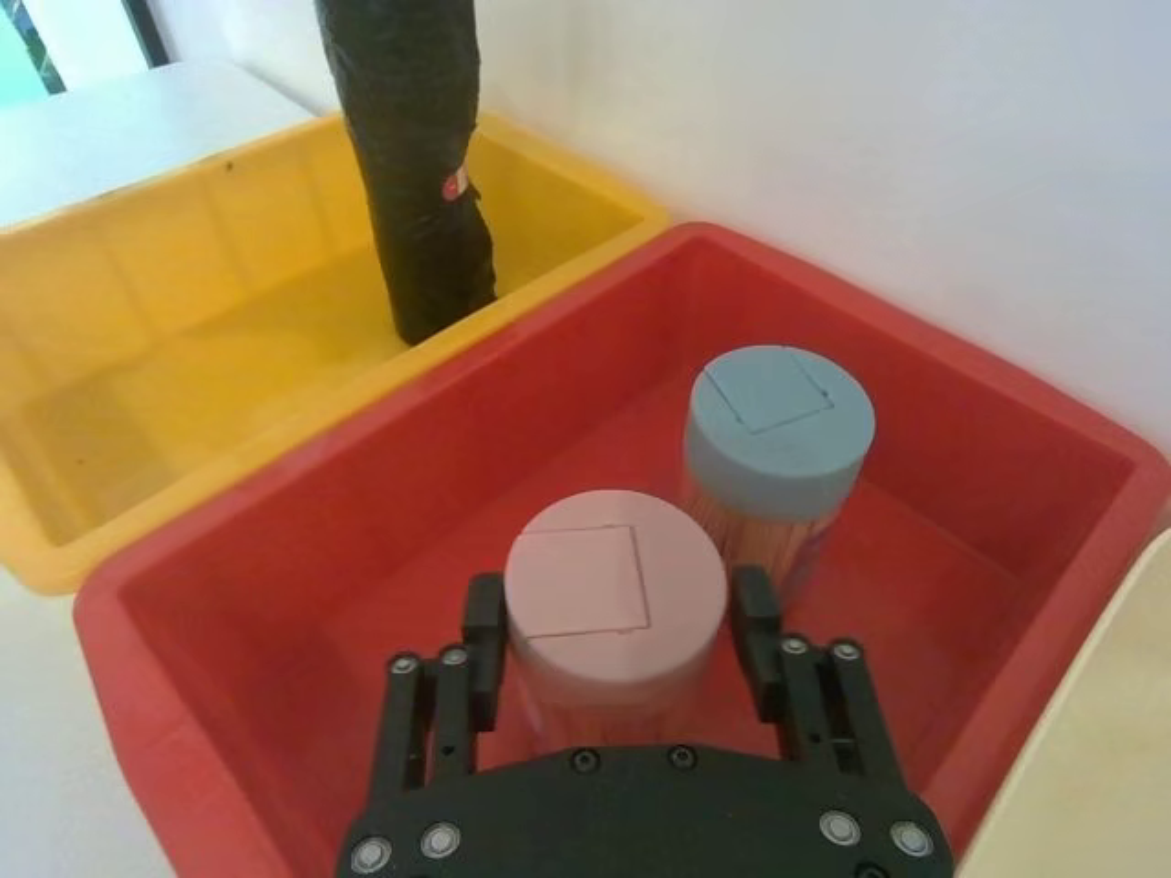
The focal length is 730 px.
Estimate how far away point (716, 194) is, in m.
0.29
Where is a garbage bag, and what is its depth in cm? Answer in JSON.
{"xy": [405, 55], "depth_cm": 23.3}
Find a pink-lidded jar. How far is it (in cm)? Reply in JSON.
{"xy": [615, 580], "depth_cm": 15.9}
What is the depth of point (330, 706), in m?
0.22
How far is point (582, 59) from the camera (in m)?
0.31
